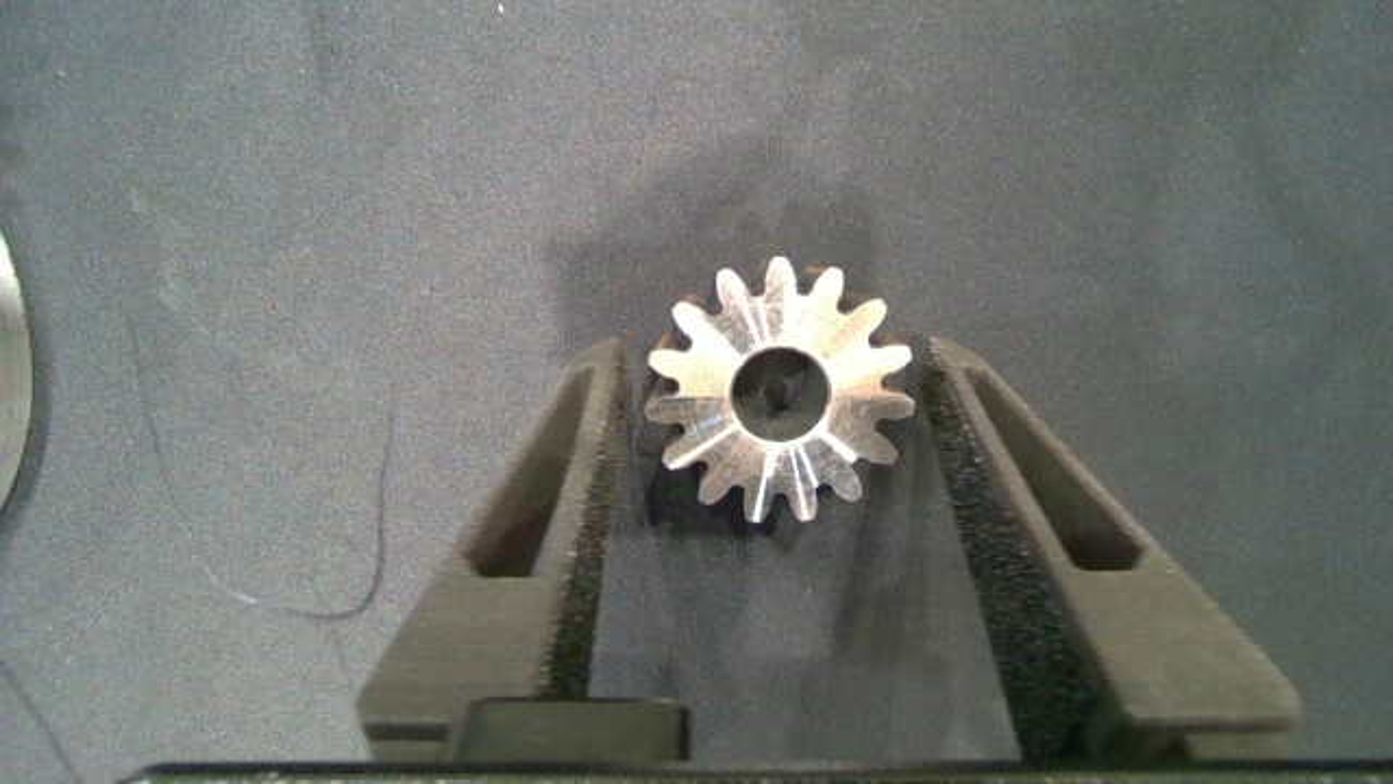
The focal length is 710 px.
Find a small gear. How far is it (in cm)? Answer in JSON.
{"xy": [780, 399], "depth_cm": 11.9}
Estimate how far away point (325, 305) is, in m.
0.13
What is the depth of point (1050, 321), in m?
0.13
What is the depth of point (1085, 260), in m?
0.13
